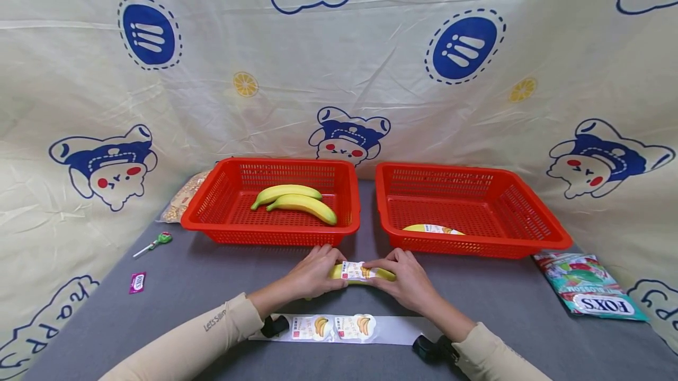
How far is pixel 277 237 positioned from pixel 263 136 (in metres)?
0.342

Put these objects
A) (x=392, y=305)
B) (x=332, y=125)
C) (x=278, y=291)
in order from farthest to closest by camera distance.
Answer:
(x=332, y=125), (x=392, y=305), (x=278, y=291)

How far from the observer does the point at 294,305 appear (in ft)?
1.552

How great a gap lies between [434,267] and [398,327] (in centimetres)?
15.7

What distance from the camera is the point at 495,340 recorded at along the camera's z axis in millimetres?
350

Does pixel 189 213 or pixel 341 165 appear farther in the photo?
pixel 341 165

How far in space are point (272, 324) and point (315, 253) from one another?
142 mm

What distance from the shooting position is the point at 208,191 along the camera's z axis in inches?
22.74

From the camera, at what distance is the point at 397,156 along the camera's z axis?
0.692 m

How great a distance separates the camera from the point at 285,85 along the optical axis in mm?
579

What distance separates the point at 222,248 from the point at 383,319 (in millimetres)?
367

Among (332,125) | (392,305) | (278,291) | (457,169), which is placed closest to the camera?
(278,291)

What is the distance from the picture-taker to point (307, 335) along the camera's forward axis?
43.1cm

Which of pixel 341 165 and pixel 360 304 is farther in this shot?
pixel 341 165

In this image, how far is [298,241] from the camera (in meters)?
0.496

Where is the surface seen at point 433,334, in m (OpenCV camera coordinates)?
(0.179, 0.270, 0.435)

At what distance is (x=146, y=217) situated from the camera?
634 millimetres

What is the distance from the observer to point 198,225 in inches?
19.71

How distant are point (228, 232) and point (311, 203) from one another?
0.210m

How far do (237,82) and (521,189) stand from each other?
72.1 centimetres

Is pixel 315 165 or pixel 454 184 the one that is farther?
pixel 454 184

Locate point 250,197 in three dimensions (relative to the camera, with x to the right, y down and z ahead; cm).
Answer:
(-20.9, 2.1, 70.3)

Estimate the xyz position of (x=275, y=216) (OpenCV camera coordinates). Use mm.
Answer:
(-130, 73, 648)
